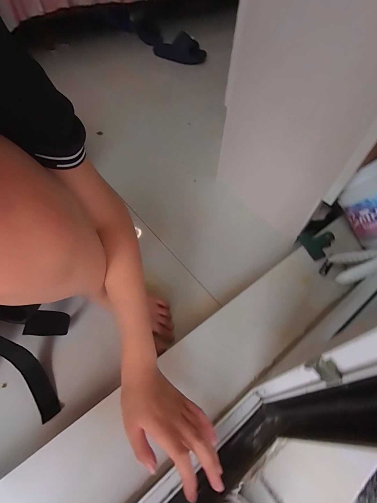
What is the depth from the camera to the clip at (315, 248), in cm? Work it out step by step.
Opposite edges: (296, 240), (334, 240)
Actual size parallel to the image plane ≈ 7.8 cm
Apparent size = 334 − 296 = 38 px
Focal length ≈ 250 px
Depth = focal length × actual size ÷ apparent size = 250 × 7.8 ÷ 38 = 51.3 cm
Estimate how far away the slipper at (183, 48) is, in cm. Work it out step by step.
Opposite edges: (154, 45), (205, 60)
Actual size parallel to the image plane ≈ 26.5 cm
Apparent size = √((205 − 154)² + (60 − 45)²) = 53 px
Depth = focal length × actual size ÷ apparent size = 250 × 26.5 ÷ 53 = 125.0 cm
